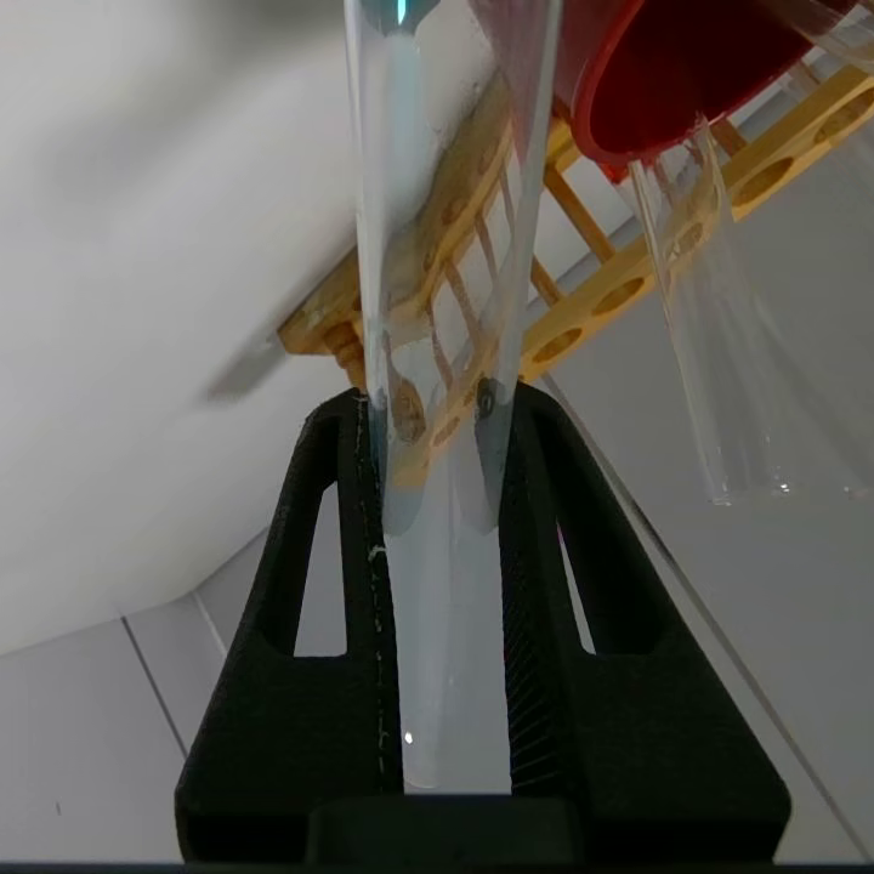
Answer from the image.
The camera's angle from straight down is 77 deg.
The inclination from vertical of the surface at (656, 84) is 14 deg.
